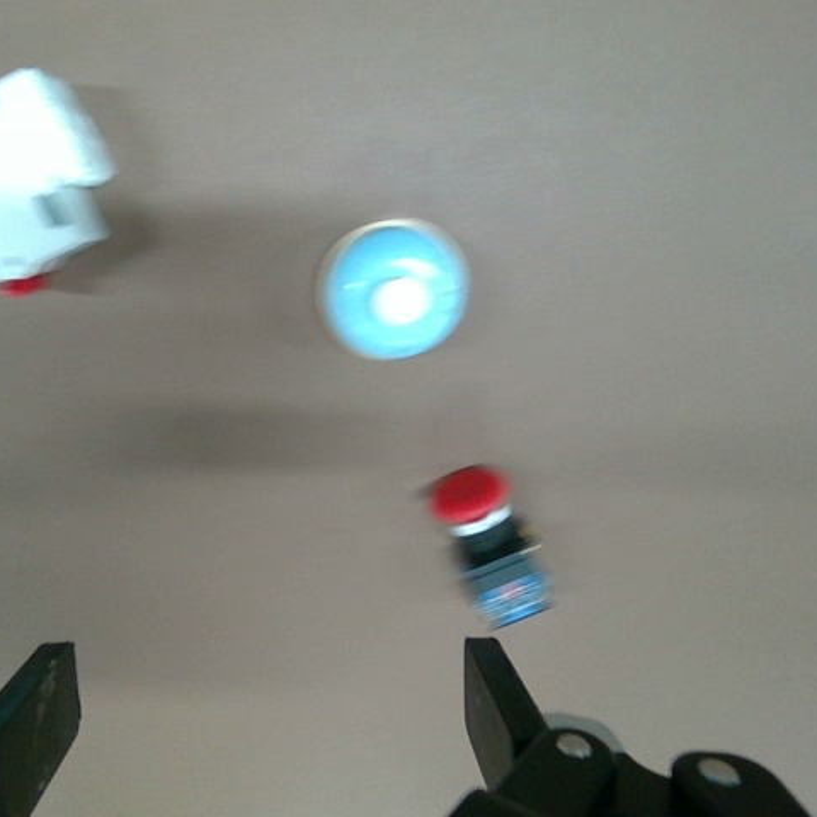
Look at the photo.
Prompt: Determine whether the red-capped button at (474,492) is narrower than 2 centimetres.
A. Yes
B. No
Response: B

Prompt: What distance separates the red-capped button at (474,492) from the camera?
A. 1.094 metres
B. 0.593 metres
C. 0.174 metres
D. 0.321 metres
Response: D

